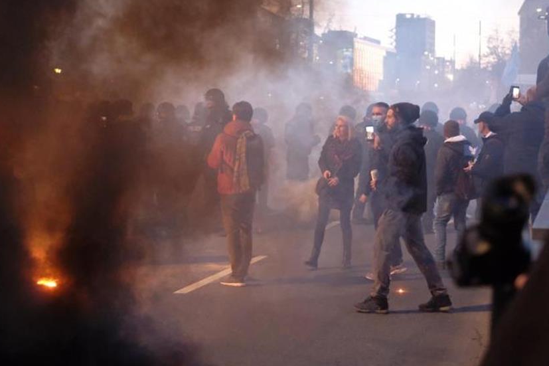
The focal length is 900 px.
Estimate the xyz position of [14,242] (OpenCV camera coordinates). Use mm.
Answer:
(-1511, 347, 5217)

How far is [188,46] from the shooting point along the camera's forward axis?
6513 millimetres

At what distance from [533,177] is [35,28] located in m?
4.77

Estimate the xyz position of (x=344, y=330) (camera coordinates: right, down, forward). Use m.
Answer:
(0.41, 0.86, 5.33)

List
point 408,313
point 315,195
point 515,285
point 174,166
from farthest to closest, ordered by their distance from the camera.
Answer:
point 315,195
point 174,166
point 408,313
point 515,285

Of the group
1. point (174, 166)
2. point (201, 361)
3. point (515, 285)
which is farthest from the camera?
point (174, 166)

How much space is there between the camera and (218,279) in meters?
6.63

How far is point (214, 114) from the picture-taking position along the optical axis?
6.98 metres

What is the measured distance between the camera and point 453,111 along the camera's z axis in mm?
9078

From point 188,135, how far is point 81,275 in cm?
187

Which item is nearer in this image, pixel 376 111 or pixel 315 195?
pixel 376 111

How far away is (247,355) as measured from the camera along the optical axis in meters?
4.73

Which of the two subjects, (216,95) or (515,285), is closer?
(515,285)

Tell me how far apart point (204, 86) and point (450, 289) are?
2370 millimetres

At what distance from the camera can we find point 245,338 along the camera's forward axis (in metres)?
5.07

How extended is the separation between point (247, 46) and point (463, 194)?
204 centimetres

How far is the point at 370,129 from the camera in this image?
6824mm

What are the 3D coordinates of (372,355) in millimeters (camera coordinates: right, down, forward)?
(519, 908, 4806)

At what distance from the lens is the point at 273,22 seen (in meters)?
6.97

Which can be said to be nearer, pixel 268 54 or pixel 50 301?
pixel 50 301

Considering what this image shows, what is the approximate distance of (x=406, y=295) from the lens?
6376 mm

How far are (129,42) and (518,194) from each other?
16.4ft

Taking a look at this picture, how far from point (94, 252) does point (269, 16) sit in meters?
2.40
